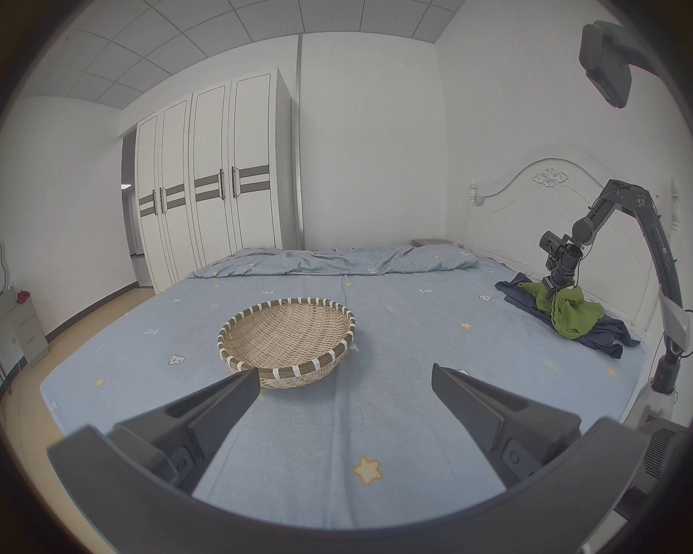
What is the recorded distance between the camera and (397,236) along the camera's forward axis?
1901 mm

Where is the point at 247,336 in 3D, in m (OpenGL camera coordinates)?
(-0.230, -0.137, -0.394)

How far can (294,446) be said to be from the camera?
0.627 feet

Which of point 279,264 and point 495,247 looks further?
point 495,247

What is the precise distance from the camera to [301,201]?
1.75 metres

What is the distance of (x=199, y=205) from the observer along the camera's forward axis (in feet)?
4.00

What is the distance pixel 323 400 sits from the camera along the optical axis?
0.27 metres

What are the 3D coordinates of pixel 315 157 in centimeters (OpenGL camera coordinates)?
(-30.0, 116.4, -162.1)

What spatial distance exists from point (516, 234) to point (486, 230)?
28.8 centimetres

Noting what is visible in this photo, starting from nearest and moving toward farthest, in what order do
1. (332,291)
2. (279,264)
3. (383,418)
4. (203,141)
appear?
(383,418)
(332,291)
(279,264)
(203,141)

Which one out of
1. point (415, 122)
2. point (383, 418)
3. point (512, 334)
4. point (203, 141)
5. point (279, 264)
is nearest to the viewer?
point (383, 418)

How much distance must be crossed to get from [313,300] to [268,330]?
137 millimetres

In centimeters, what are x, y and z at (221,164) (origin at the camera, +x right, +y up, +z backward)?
(-95.8, 86.6, -113.5)

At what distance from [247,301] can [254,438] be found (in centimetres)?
49.7

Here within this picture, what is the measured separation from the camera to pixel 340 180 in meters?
1.71

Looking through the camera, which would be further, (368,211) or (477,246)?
(368,211)

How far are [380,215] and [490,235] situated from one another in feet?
3.40

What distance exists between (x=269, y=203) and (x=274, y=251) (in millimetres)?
416

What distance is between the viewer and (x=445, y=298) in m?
0.61

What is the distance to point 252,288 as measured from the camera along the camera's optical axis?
0.73 meters

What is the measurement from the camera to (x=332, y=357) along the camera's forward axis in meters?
0.27

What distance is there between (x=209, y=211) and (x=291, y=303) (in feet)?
4.45

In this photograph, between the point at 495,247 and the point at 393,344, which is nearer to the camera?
the point at 393,344
